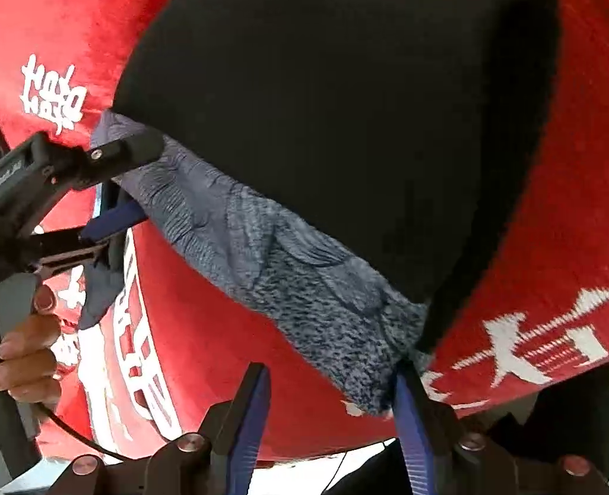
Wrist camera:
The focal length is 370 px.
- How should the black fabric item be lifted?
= Pinch its knit edge gently.
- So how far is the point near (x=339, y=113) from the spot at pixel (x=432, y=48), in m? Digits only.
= 0.036
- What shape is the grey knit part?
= It is a long, slightly curved strip.
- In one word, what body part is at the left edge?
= Hand
